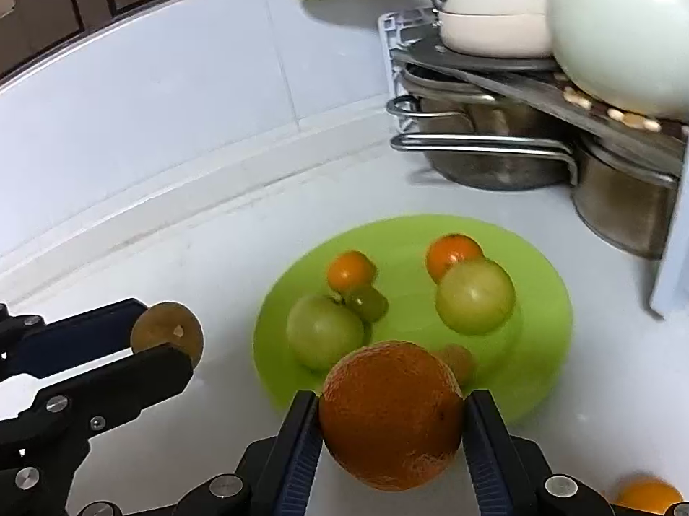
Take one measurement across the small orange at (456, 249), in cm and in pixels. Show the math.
True size ≈ 3.9 cm
Edge pixels: (426, 267), (473, 240)
Size in the image = √((473 - 426)² + (267 - 240)²) = 54 px
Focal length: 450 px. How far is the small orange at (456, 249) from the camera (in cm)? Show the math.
Distance from the camera = focal length · true size / size in the image = 450 · 3.9 / 54 = 32.5 cm
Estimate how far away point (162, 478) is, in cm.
24.5
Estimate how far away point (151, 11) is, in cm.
36.0
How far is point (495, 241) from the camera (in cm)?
34.8
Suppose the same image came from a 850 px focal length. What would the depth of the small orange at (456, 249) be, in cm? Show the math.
Distance from the camera = focal length · true size / size in the image = 850 · 3.9 / 54 = 61.4 cm
